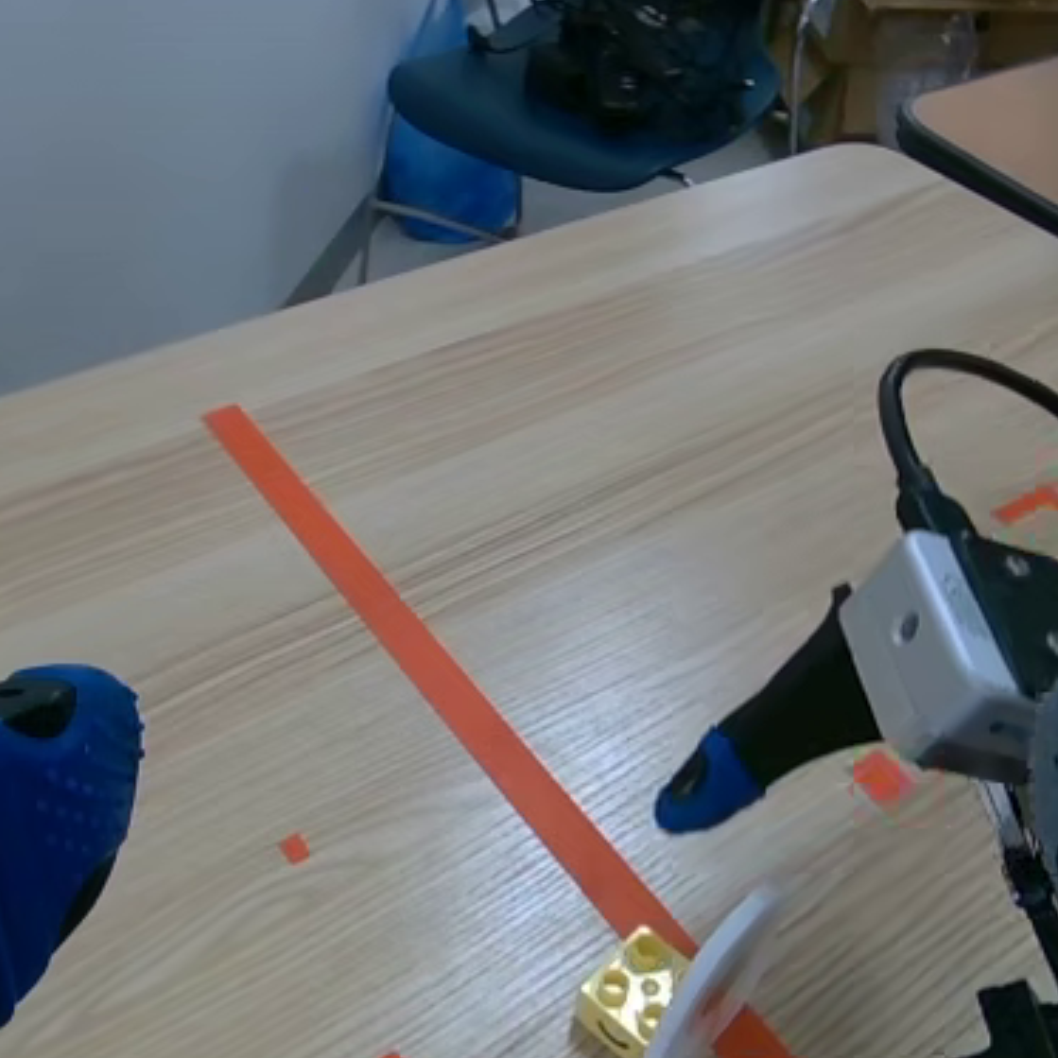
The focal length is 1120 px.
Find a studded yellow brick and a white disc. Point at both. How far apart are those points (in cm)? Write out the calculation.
Studded yellow brick: at (625, 994), depth ≈ 34.0 cm
White disc: at (721, 979), depth ≈ 30.9 cm
Difference in the image plane ≈ 2.7 cm
Depth difference = 34.0 − 30.9 = 3.1 cm
Straight-line distance = √(difference in the image plane² + depth difference²) = √(2.7² + 3.1²) = 4.1 cm
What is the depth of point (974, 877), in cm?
39.6
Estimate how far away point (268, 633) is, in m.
0.449
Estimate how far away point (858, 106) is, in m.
2.163
